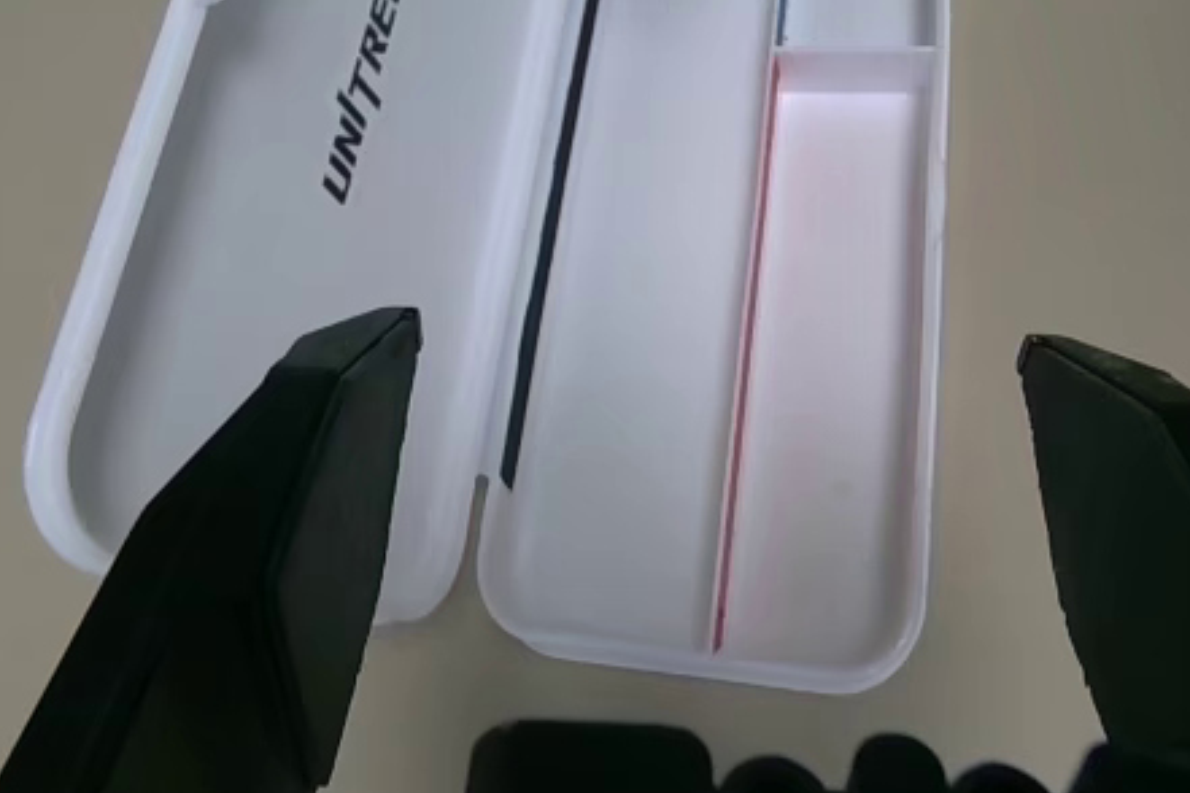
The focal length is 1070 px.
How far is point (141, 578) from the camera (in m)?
0.078
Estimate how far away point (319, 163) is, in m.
0.199
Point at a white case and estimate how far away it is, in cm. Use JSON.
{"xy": [675, 155], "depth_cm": 24.9}
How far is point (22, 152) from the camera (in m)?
0.288
